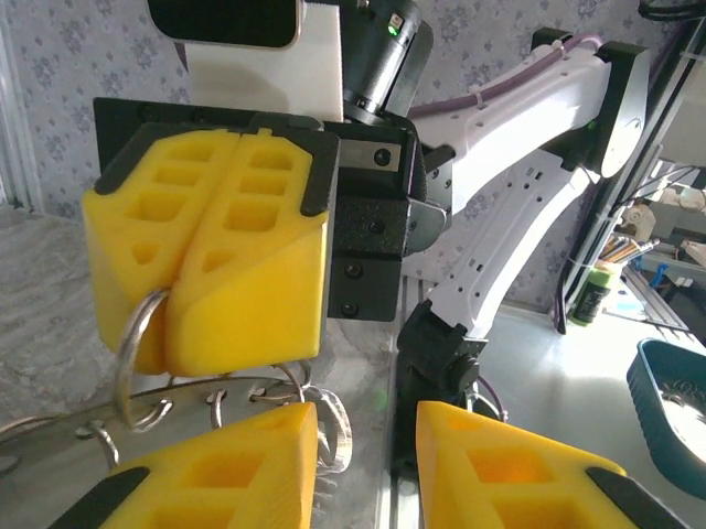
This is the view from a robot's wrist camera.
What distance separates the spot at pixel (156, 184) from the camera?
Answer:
approx. 9.2 cm
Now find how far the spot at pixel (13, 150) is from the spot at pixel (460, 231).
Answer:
approx. 81.2 cm
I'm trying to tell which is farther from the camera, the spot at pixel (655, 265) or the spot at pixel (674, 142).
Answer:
the spot at pixel (655, 265)
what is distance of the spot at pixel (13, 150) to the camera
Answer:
approx. 76.8 cm
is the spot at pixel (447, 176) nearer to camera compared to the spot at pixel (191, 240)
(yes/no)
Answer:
no
